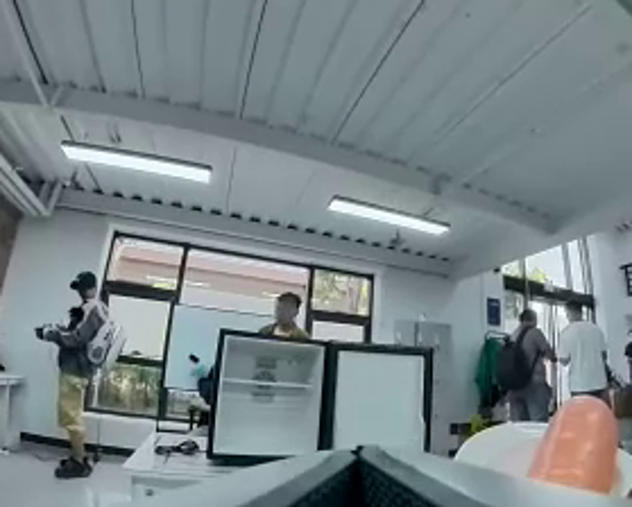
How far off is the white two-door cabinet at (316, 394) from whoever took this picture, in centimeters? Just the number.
122.6
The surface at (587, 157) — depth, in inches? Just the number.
91.1
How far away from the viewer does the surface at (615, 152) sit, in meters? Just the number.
2.172
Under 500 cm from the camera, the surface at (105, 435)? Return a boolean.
true
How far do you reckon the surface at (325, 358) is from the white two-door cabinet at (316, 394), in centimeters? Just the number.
14.7
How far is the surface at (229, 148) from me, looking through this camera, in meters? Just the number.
2.845
